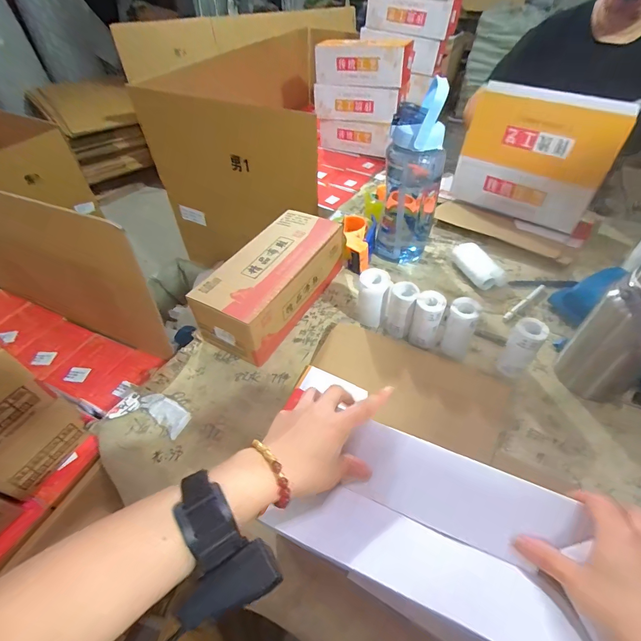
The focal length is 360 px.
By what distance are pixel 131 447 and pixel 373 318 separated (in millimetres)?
434

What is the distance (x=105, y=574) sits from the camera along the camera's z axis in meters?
0.23

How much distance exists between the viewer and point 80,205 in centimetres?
216.4

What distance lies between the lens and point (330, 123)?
4.714ft

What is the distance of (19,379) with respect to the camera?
18.00 inches

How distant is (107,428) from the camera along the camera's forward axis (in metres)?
0.53

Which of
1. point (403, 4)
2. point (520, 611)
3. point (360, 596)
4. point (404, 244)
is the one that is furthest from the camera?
point (403, 4)

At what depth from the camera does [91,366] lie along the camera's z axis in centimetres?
67.6

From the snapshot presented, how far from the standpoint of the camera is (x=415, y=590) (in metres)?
0.30

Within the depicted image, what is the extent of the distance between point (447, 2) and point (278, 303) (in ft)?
4.71

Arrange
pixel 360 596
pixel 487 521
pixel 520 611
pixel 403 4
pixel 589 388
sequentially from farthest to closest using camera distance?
pixel 403 4, pixel 589 388, pixel 360 596, pixel 487 521, pixel 520 611

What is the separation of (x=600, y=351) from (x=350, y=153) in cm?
130.7

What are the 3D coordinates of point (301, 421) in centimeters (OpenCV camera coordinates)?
(-1.8, 9.4, 33.2)

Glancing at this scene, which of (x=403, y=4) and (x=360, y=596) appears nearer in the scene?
(x=360, y=596)

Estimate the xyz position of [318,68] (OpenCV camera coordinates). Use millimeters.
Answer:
(-6, -952, 1347)

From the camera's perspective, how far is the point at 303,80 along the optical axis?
1876mm

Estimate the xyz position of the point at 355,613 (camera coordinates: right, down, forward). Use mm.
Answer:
(39, 331, 402)

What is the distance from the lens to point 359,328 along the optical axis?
616mm

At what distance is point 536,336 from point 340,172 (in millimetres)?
969

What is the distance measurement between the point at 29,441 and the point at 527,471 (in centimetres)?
68.1

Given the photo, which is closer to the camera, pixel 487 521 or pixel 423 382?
pixel 487 521

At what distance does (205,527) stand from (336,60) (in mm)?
1479

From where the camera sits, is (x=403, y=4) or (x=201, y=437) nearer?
(x=201, y=437)
